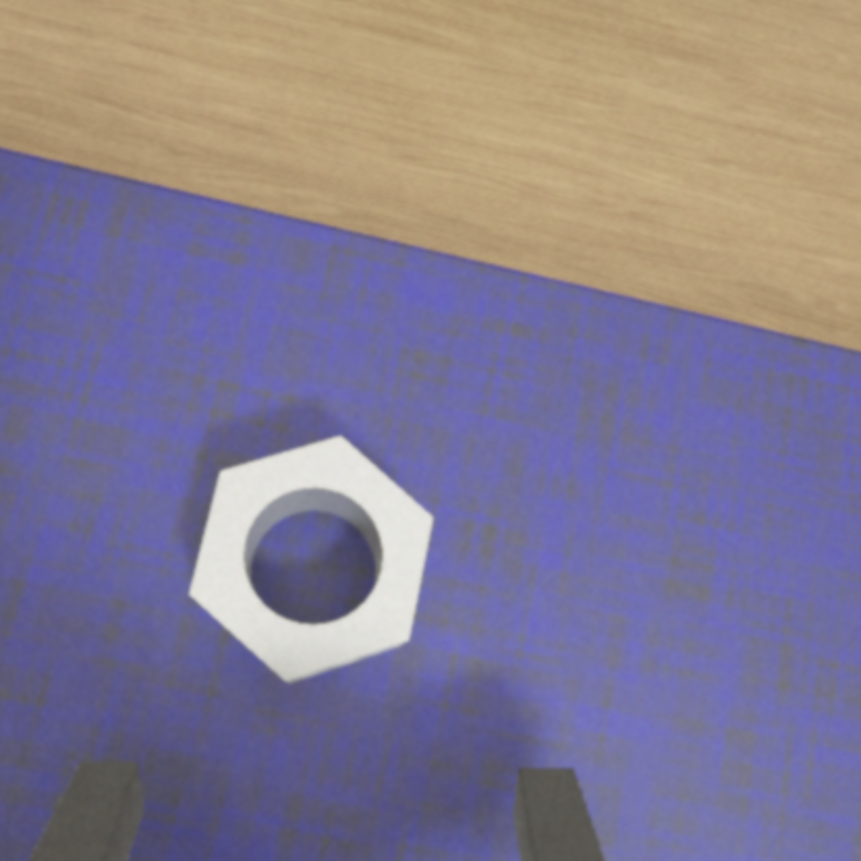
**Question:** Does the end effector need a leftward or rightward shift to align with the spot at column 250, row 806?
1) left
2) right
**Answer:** 1

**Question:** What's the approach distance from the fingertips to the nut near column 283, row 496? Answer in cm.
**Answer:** 2.7 centimetres

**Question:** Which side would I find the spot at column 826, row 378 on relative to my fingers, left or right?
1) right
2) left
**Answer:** 1

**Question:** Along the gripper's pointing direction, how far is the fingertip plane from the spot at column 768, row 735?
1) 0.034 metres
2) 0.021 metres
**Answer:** 2

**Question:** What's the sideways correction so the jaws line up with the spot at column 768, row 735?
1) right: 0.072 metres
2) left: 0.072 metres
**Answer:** 1

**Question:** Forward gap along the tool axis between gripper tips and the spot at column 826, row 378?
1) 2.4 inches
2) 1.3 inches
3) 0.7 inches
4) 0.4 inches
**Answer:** 1

